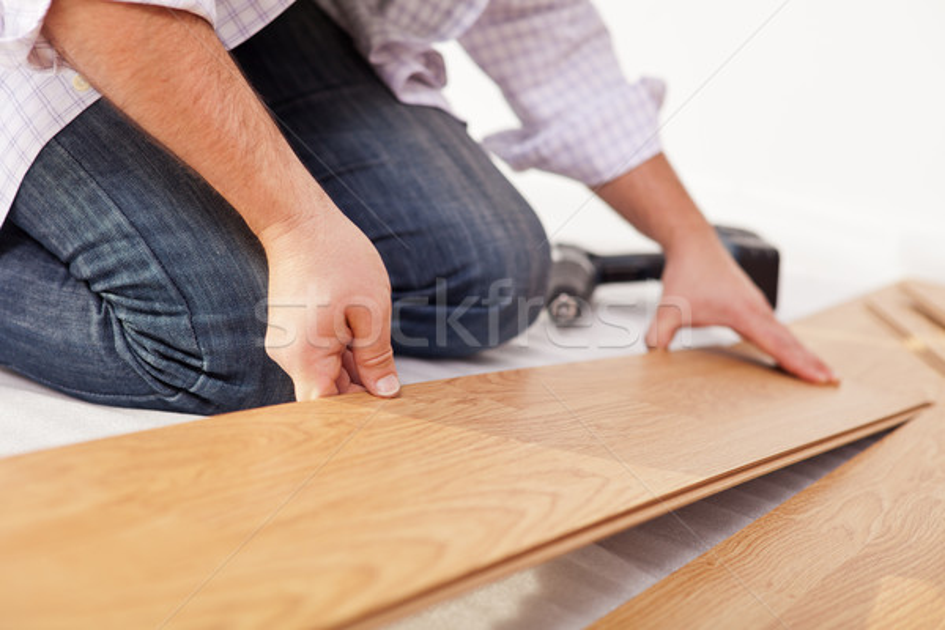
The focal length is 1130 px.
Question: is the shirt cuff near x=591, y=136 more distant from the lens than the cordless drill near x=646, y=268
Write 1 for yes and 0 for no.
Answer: 0

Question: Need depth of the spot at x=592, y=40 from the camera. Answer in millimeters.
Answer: 916 mm

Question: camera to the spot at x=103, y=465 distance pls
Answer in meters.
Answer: 0.552 m

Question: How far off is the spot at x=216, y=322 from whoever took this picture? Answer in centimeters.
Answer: 68.1 cm

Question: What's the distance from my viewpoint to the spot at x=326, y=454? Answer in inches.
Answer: 23.1 in

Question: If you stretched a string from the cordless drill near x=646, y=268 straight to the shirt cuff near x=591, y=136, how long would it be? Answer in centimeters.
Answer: 20.8 cm

